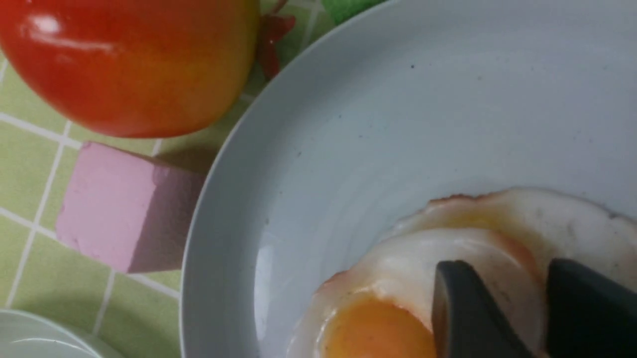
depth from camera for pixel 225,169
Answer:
15.5 cm
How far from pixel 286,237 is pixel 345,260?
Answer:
2.3 cm
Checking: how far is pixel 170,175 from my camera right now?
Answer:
14.9 cm
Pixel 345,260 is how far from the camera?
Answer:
15.4 cm
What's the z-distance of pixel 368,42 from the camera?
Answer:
14.9 cm
